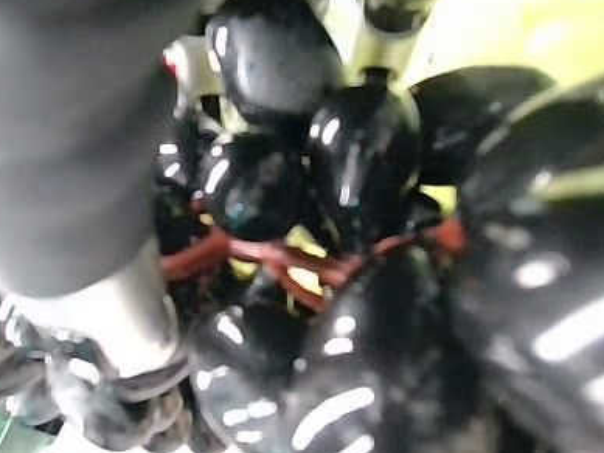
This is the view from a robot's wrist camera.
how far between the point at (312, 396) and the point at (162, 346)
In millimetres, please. 32 mm.
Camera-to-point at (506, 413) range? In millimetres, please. 65 mm.
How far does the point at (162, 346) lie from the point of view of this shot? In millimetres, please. 82 mm.
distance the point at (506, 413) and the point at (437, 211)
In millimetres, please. 34 mm.
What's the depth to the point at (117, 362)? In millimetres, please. 81 mm.
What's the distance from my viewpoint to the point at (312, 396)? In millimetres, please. 63 mm.
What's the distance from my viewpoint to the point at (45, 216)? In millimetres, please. 54 mm.
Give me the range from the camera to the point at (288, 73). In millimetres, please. 87 mm.
